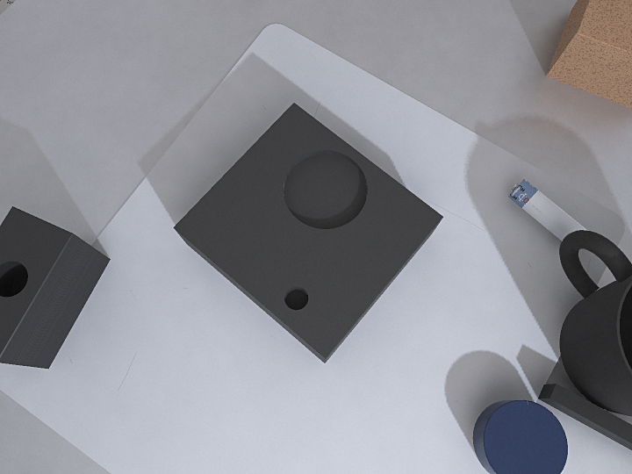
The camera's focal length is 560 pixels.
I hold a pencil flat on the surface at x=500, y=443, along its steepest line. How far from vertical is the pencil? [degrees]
90
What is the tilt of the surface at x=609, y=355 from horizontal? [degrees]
90
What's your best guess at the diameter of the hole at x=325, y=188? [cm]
5
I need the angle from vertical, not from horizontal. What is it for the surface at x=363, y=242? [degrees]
90
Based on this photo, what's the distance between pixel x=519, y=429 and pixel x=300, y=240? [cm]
15
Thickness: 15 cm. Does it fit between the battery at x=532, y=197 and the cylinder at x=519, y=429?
Nope
